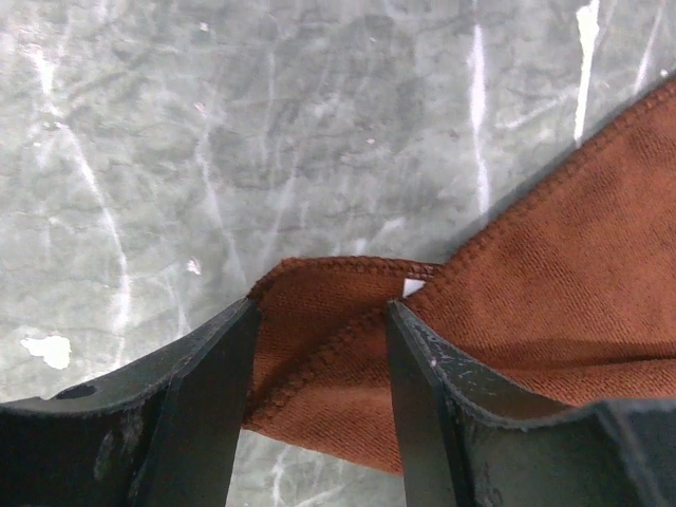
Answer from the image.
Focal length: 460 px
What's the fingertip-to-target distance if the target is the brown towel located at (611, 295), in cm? Around 11.2cm.
